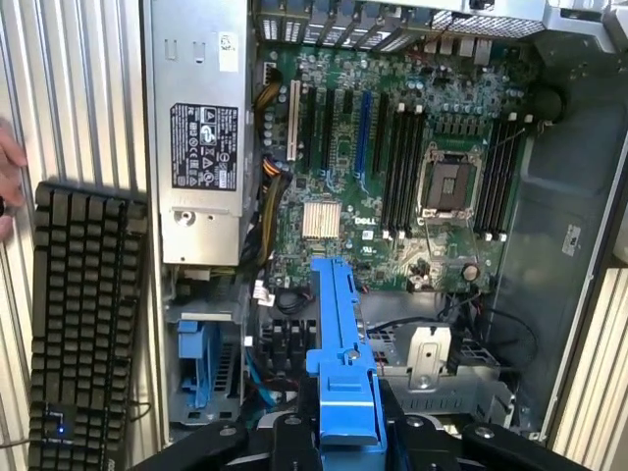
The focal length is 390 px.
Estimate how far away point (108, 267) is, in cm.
46.2
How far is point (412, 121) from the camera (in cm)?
45.7
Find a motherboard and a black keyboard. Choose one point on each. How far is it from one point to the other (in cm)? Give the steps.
Motherboard: pixel (392, 166), depth ~ 47.1 cm
Black keyboard: pixel (83, 324), depth ~ 48.8 cm
Difference across the image ~ 43.7 cm
Depth difference = 48.8 - 47.1 = 1.7 cm
Distance = sqrt(difference across the image**2 + depth difference**2) = sqrt(43.7**2 + 1.7**2) = 43.7 cm
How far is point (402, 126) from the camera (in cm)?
45.8
